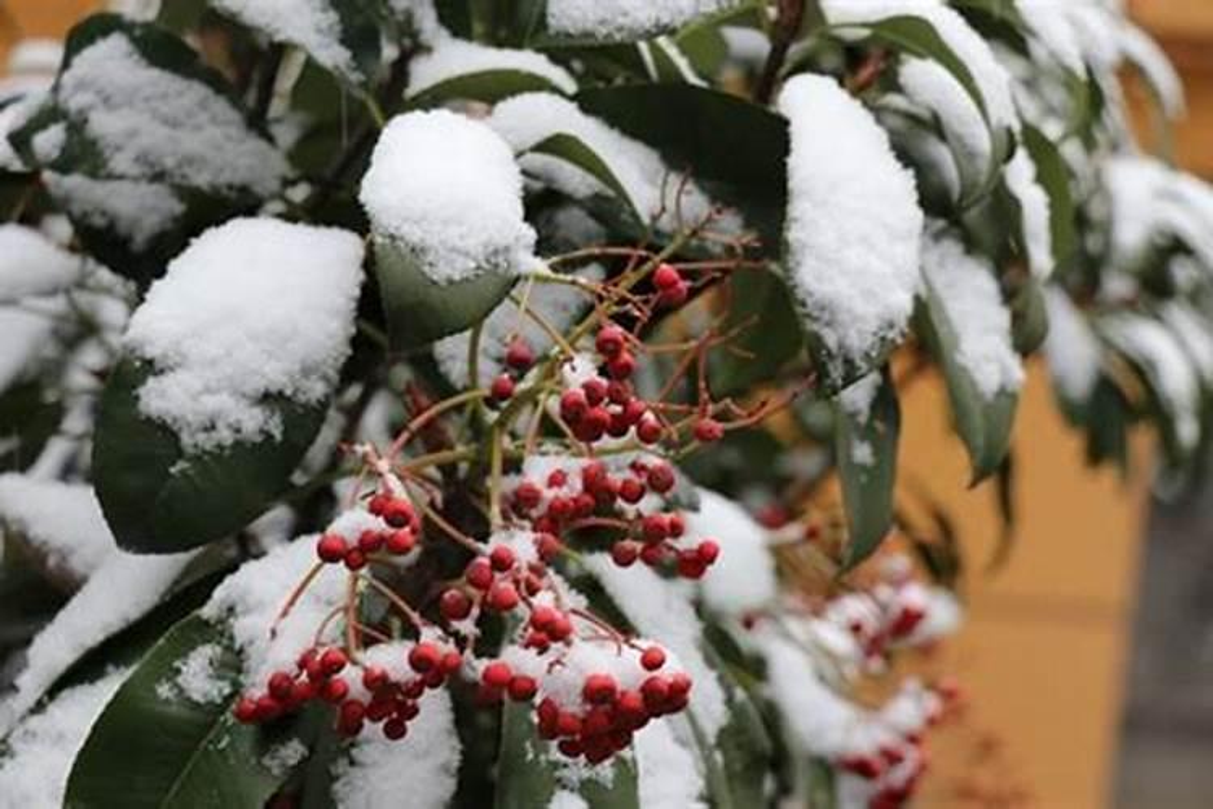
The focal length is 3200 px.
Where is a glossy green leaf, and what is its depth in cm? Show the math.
Pixel: (180, 479)
Opposite edges: (92, 470), (293, 470)
Apparent size = 293 − 92 = 201 px
True size ≈ 3.7 cm
Distance from the camera = focal length × true size / apparent size = 3200 × 3.7 / 201 = 58.9 cm
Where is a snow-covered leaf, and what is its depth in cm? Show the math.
Pixel: (224, 382)
Opposite edges: (130, 547), (311, 227)
Apparent size = √((311 − 130)² + (547 − 227)²) = 368 px
True size ≈ 6.8 cm
Distance from the camera = focal length × true size / apparent size = 3200 × 6.8 / 368 = 59.1 cm
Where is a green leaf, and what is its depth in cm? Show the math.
Pixel: (139, 177)
Opposite edges: (114, 15), (156, 274)
Apparent size = √((156 − 114)² + (274 − 15)²) = 262 px
True size ≈ 5.5 cm
Distance from the camera = focal length × true size / apparent size = 3200 × 5.5 / 262 = 67.2 cm
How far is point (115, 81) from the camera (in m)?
0.663
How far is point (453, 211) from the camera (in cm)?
57.5
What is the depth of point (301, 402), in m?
0.600
